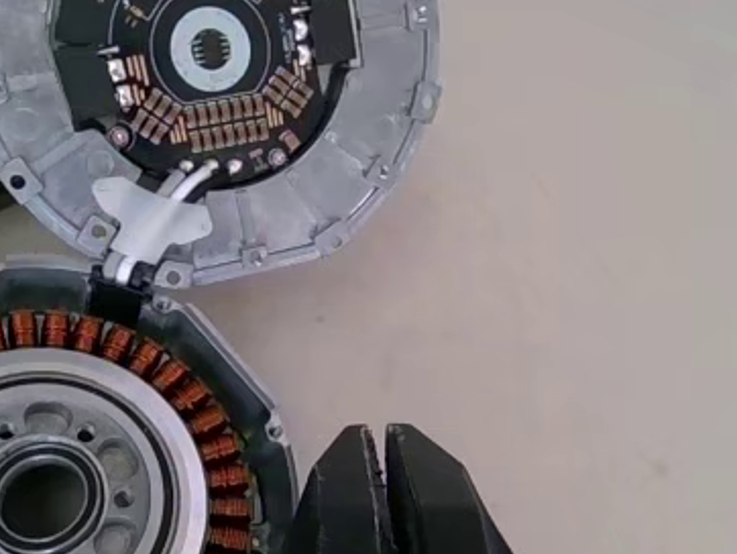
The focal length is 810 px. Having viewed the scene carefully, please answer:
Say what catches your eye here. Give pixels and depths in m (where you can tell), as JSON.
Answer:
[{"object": "plain beige tabletop", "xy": [709, 255]}, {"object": "lid", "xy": [196, 49], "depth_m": 0.157}, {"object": "motor housing", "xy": [5, 520], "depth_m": 0.133}]

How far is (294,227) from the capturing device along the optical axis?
167 mm

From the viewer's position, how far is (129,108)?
6.08 inches

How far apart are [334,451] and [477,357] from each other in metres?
0.129

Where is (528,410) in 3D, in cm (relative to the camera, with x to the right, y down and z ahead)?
(4.1, 3.4, 20.9)

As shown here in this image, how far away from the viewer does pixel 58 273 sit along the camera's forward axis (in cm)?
15.3

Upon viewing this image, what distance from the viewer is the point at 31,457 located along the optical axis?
0.136 meters

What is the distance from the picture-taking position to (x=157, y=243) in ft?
0.508

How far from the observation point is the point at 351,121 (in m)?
0.169

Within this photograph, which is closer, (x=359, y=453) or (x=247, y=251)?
(x=359, y=453)

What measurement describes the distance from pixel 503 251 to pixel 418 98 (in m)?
0.078

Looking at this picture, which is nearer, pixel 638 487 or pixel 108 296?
pixel 108 296

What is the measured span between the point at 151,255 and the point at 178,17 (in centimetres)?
4.6

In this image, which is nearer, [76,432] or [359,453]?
[359,453]

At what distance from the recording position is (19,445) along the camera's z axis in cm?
13.5

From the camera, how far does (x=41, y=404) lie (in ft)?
0.460

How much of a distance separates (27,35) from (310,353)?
0.093 meters

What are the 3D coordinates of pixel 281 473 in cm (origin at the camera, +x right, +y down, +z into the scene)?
(-1.7, 3.8, 15.4)
